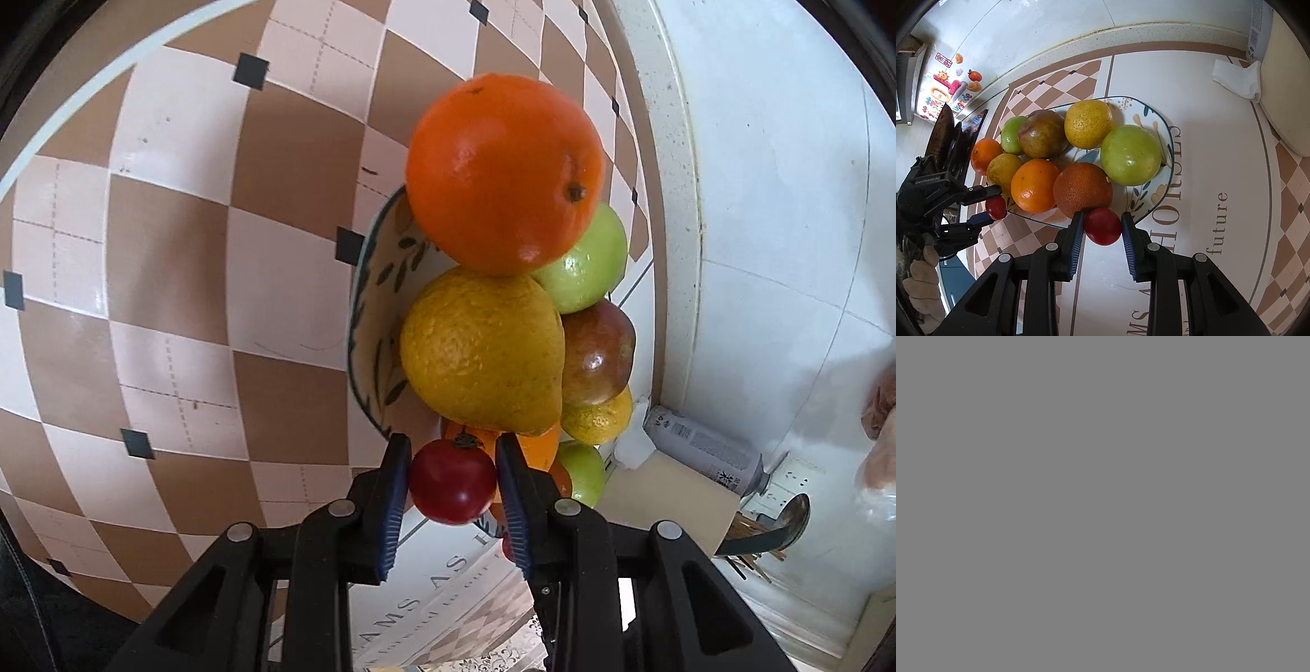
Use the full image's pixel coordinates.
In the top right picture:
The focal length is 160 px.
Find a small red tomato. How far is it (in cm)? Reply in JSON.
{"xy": [1103, 227], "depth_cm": 10.4}
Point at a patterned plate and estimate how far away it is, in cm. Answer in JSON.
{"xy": [1168, 144], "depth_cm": 14.0}
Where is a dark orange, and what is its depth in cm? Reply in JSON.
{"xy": [1082, 188], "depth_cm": 12.7}
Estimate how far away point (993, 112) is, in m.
0.364
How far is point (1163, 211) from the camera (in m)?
0.152
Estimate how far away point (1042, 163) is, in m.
0.163
